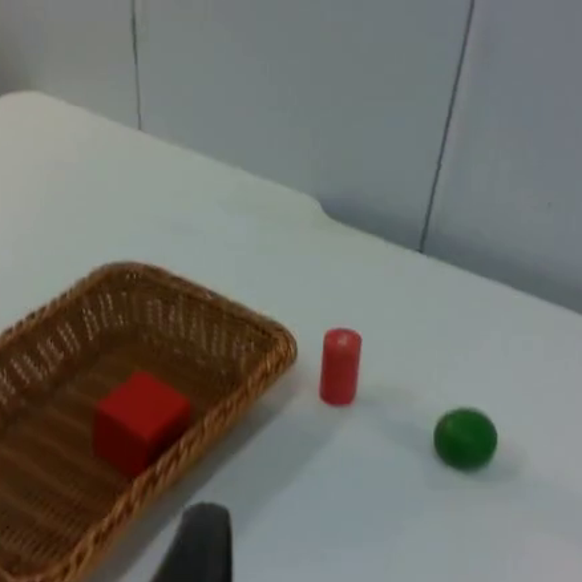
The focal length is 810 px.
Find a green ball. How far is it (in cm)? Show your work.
Position in the image: (467, 435)
Edge pixels: (465, 408), (465, 469)
Apparent size = 469 - 408 = 61 px
True size ≈ 4.4 cm
Depth = focal length × true size / apparent size = 810 × 4.4 / 61 = 58.4 cm
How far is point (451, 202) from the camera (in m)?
0.814
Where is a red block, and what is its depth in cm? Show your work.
Position in the image: (144, 415)
Edge pixels: (100, 456), (172, 388)
Apparent size = √((172 - 100)² + (456 - 388)²) = 99 px
True size ≈ 7.0 cm
Depth = focal length × true size / apparent size = 810 × 7.0 / 99 = 57.3 cm
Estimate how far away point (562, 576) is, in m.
0.525
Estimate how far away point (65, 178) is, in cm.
94.6
